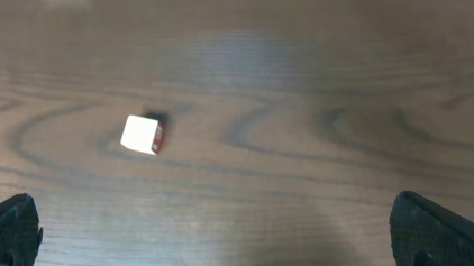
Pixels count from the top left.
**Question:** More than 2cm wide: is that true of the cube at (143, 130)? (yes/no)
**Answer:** yes

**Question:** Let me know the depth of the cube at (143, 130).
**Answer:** about 35.5cm

